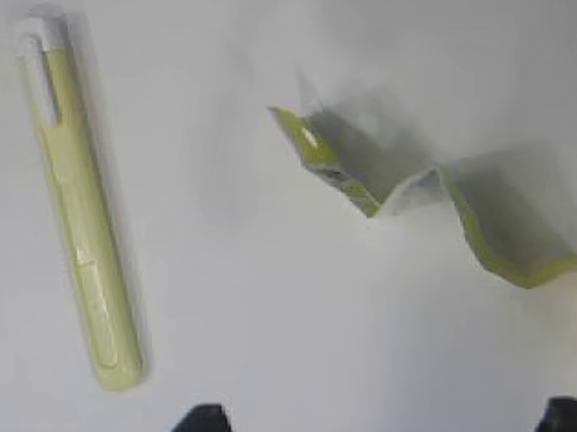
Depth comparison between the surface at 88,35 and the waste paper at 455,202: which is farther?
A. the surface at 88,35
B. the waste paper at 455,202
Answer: A
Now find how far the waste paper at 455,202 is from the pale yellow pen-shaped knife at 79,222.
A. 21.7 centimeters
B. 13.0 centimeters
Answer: B
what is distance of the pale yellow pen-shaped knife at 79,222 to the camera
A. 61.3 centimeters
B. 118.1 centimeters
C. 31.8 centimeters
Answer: C
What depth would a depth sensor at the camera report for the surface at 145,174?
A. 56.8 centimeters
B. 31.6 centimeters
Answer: B
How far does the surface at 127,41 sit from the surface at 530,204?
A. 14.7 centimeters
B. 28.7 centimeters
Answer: A
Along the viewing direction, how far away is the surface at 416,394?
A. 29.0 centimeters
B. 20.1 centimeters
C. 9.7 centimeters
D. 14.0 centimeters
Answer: A
